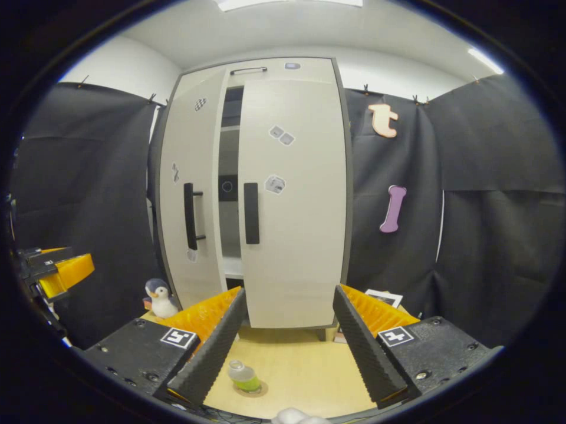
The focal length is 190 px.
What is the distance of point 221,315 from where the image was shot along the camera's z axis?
0.10 meters

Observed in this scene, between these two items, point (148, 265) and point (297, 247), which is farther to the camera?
point (148, 265)

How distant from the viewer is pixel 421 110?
0.84 metres

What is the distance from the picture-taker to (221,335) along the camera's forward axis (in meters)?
0.08

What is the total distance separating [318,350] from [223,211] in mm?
699

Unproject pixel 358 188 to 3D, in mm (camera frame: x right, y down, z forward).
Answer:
(410, -149, 966)

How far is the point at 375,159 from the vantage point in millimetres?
940

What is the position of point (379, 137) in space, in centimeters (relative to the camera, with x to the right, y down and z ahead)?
(56.3, -50.0, 92.3)

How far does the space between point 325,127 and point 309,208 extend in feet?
0.73

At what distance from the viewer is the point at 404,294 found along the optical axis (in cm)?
96.4

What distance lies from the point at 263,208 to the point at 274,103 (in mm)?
295

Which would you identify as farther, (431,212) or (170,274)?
(431,212)

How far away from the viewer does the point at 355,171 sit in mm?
963

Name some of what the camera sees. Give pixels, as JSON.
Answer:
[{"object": "coaster", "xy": [265, 387]}]

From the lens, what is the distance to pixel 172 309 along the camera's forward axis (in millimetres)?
586

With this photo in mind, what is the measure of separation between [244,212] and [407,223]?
97.6 centimetres

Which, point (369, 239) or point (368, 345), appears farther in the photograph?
point (369, 239)

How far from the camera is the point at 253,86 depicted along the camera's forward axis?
393mm
